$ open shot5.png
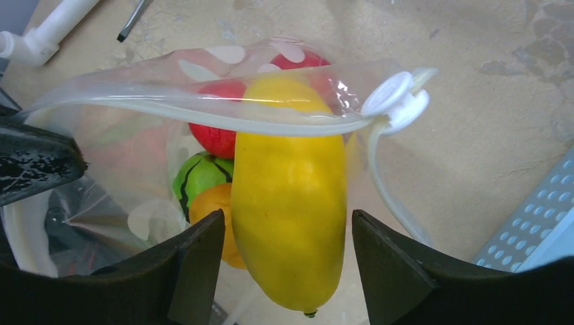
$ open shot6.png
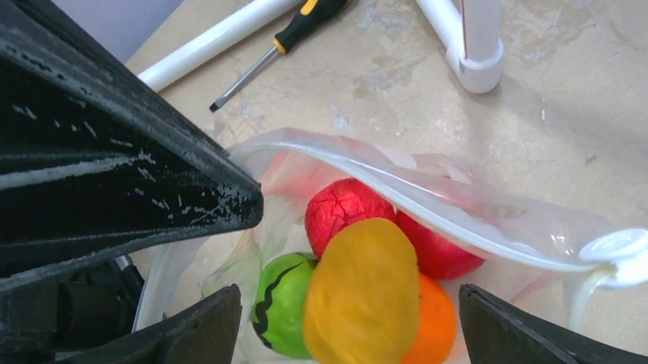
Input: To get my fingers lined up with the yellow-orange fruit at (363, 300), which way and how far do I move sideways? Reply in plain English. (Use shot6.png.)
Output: Measured left/right from the fingertips, the yellow-orange fruit at (363, 300) sits 0.6 centimetres to the right.
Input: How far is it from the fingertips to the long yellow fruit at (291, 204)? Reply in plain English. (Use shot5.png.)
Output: The separation between the fingertips and the long yellow fruit at (291, 204) measures 2.3 centimetres.
